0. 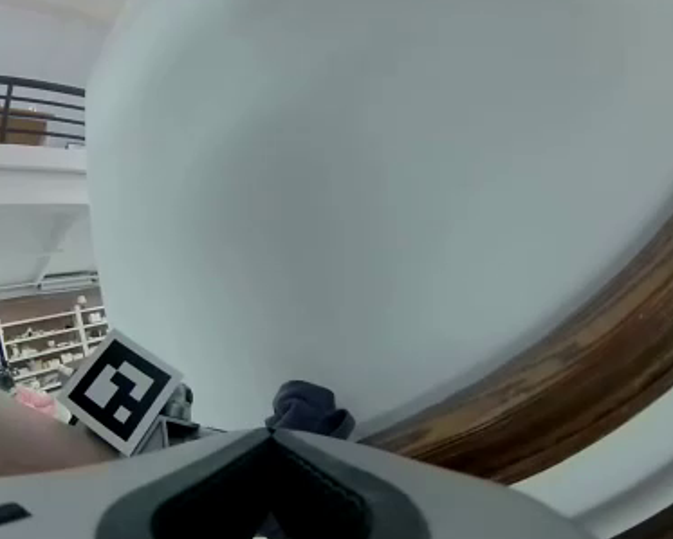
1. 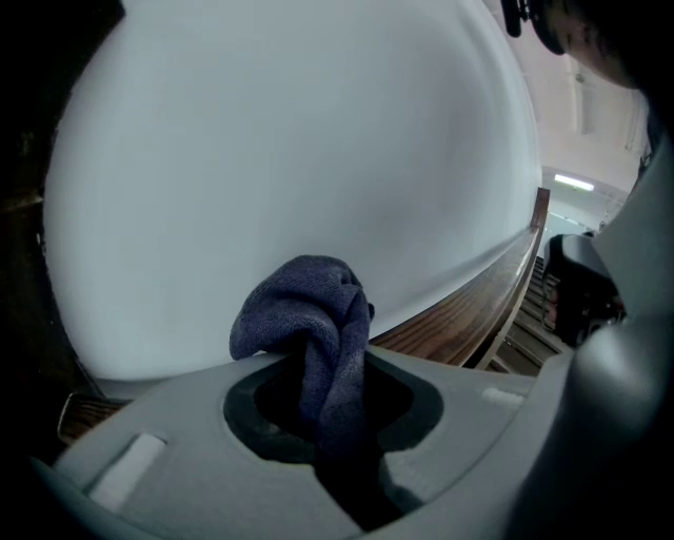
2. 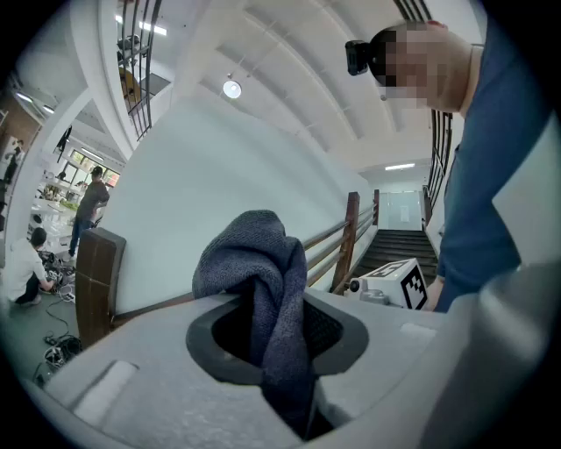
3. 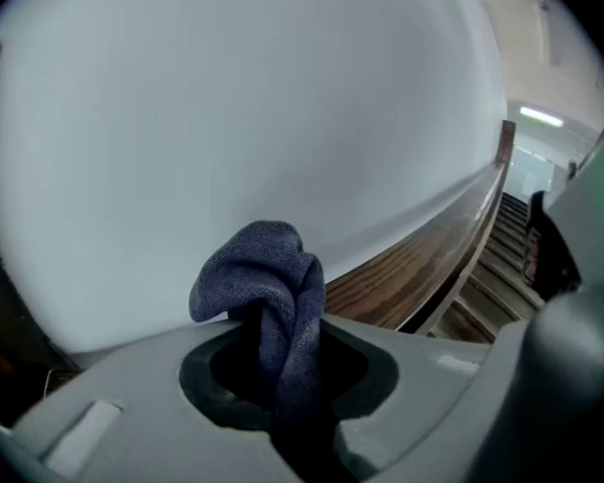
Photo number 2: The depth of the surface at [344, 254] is 160 centimeters.
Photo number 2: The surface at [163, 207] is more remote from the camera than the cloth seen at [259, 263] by 39 centimeters.
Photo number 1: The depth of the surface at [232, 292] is 11 centimeters.
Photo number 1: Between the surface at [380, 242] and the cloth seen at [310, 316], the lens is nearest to the cloth seen at [310, 316].
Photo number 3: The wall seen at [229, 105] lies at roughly 8 centimeters from the camera.
